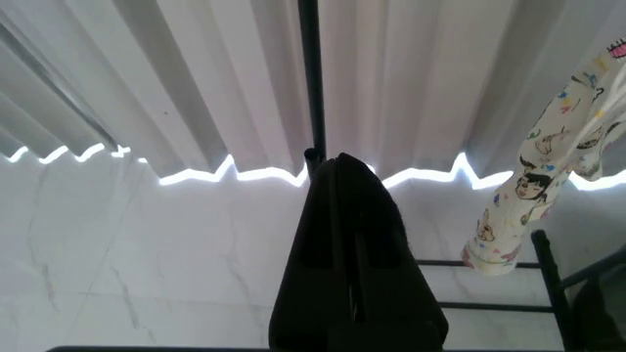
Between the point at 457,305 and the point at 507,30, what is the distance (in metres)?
0.836

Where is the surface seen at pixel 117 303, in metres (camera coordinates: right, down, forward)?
(-0.712, 0.474, 1.179)

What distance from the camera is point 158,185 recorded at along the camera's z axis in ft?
4.615

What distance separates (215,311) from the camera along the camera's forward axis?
1.141 meters

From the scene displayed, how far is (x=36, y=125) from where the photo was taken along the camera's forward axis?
52.47 inches

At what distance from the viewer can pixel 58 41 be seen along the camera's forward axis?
0.828 metres

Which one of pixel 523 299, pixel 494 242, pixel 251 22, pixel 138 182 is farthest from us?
pixel 138 182

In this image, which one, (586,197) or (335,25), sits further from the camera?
(586,197)

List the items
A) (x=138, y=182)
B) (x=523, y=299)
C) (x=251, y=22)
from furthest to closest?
(x=138, y=182), (x=523, y=299), (x=251, y=22)

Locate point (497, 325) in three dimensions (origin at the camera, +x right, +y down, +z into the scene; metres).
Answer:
(0.607, 0.479, 1.015)

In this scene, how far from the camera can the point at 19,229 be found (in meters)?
1.369

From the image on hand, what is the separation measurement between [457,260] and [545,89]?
61.8cm

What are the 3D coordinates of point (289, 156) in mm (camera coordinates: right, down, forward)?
(-76, -75, 1215)

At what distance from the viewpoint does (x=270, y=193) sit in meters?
1.335

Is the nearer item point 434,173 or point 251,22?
point 251,22

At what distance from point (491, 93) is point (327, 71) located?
1.685 ft

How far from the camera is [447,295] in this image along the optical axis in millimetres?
1083

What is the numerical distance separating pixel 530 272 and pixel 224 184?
1195 mm

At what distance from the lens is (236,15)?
2.513ft

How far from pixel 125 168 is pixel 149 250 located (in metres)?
0.441

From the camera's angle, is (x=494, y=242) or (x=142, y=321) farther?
(x=142, y=321)

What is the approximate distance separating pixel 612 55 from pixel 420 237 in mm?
921

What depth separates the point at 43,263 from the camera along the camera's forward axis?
1284mm
